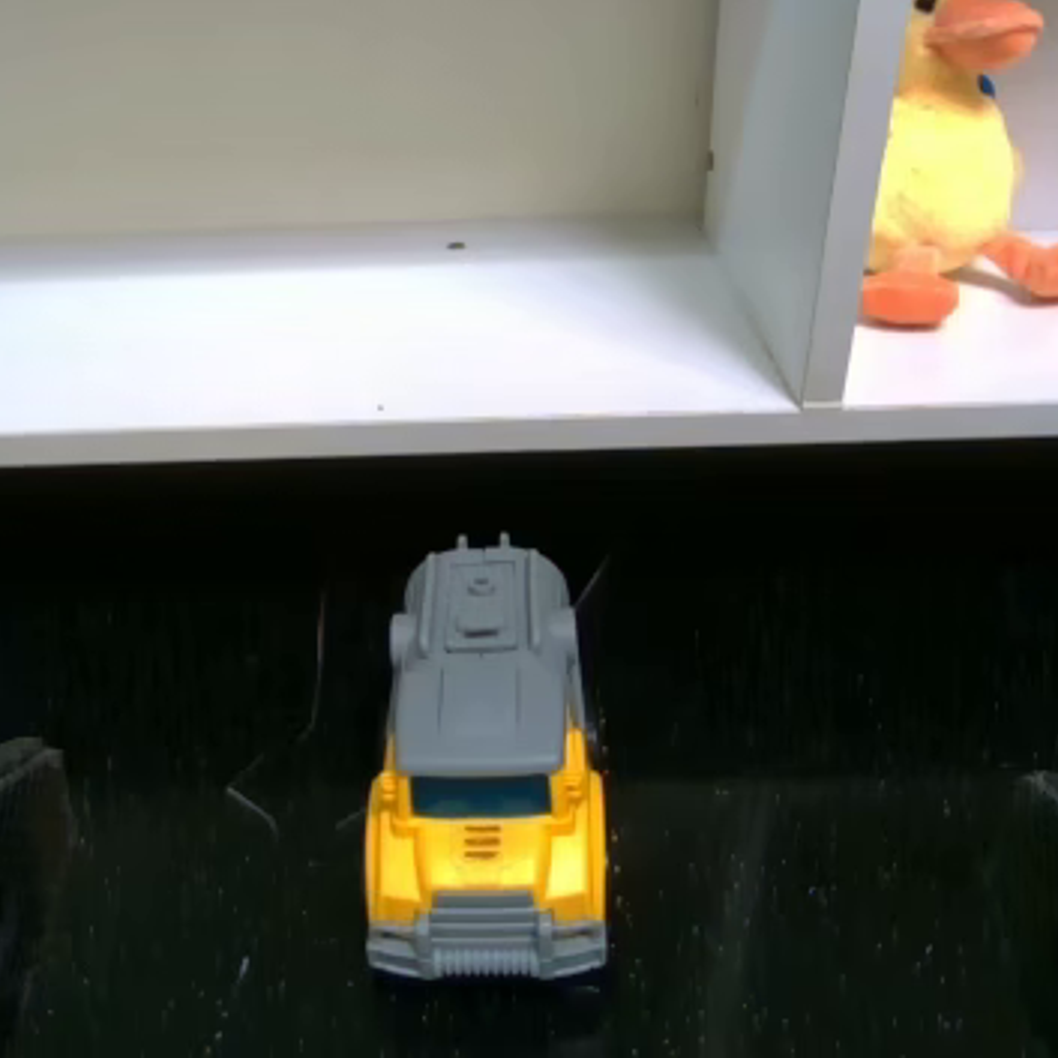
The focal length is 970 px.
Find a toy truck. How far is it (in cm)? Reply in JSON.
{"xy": [487, 849], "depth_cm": 22.0}
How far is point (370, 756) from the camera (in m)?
0.310
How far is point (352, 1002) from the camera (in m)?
0.240
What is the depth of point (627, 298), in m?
0.371
